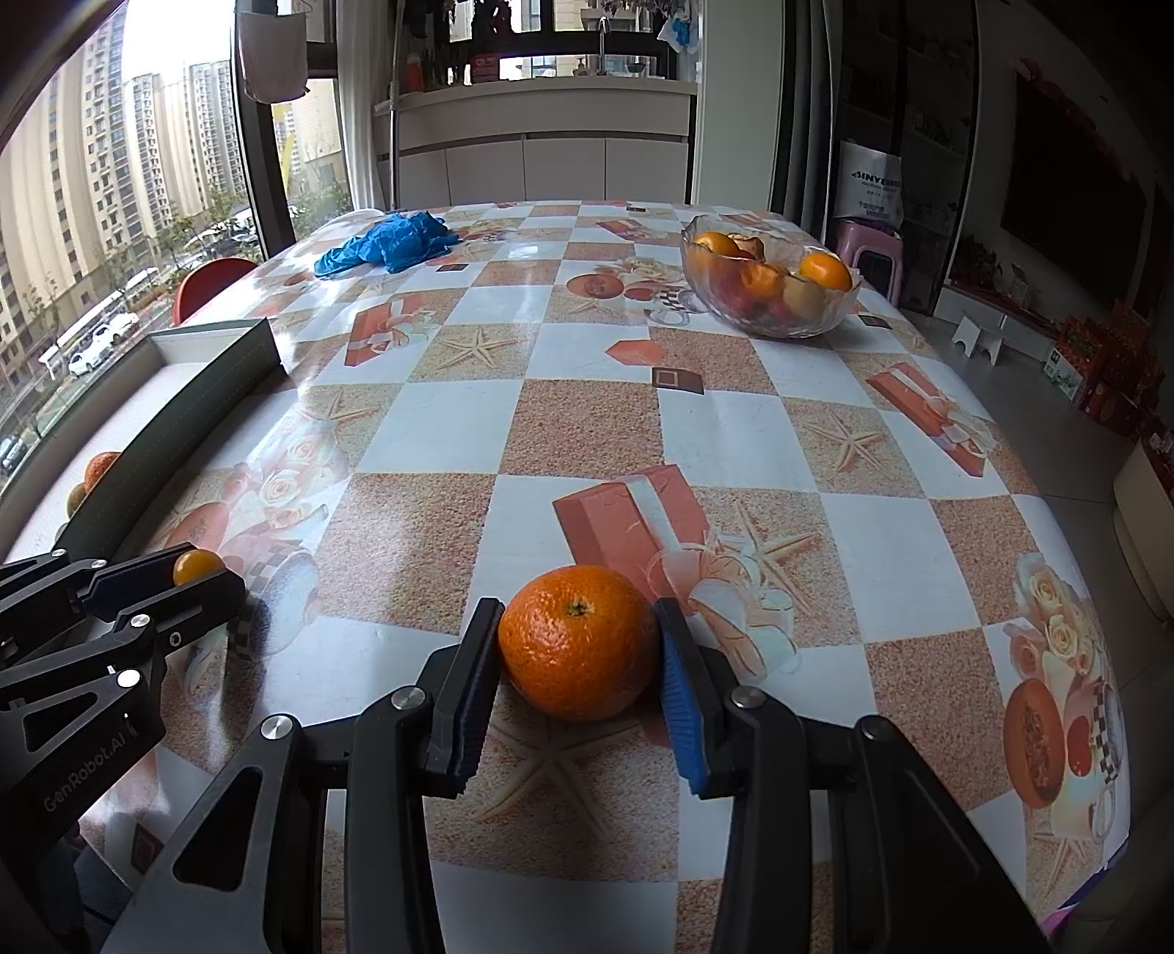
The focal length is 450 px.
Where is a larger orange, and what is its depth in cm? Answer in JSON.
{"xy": [577, 634], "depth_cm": 9.2}
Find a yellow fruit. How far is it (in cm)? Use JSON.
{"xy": [825, 269], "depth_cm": 22.0}
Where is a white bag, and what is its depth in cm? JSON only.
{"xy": [870, 177], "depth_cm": 100.4}
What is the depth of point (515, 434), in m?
0.18
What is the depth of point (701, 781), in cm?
6.1
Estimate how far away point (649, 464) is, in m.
0.17
